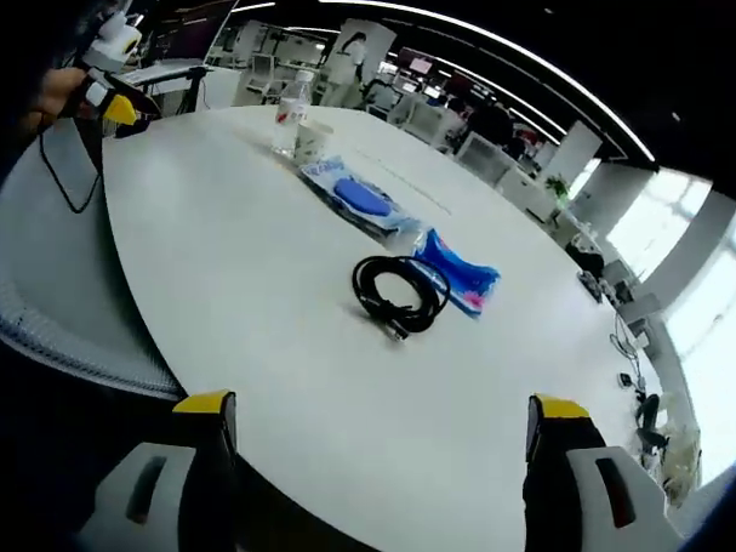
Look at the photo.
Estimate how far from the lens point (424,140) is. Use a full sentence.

Point (424,140) sits 2.52 m from the camera.

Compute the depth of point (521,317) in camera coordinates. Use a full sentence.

The distance between the camera and point (521,317) comes out to 0.38 m.

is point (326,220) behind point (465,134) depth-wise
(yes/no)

no

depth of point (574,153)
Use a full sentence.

The z-distance from the camera to point (574,153) is 3.56 m.

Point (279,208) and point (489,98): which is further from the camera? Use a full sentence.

When point (279,208) and point (489,98) are compared by camera distance, the farther is point (489,98).

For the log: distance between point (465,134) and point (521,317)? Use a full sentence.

From point (465,134) to point (521,317) it is 2.67 m.

